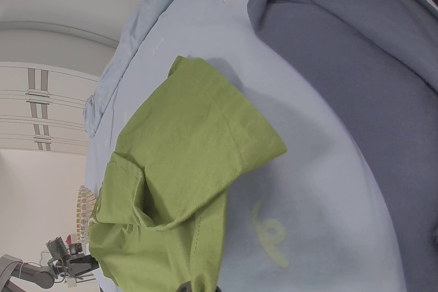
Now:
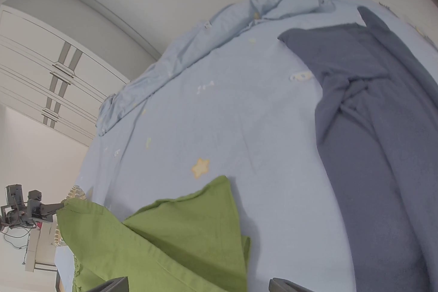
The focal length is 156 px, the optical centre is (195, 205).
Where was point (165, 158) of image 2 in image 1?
hidden
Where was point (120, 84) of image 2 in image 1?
[94, 84]
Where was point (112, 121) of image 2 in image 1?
[97, 119]
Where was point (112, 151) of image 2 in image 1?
[103, 143]
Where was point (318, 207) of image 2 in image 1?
[274, 79]
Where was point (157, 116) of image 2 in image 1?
[127, 92]
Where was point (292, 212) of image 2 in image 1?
[249, 96]
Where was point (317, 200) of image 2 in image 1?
[271, 74]
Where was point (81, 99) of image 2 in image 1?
[64, 113]
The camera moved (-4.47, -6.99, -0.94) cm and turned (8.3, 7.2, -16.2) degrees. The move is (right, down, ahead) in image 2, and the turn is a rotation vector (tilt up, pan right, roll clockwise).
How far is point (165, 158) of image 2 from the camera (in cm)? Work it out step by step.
Same point in image 1: hidden, so can't triangulate
Depth by eye ≈ 31.0 cm
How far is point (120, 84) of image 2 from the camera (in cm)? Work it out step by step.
Same point in image 1: (94, 84)
Lens distortion: too large to triangulate
Depth by eye ≈ 102.6 cm
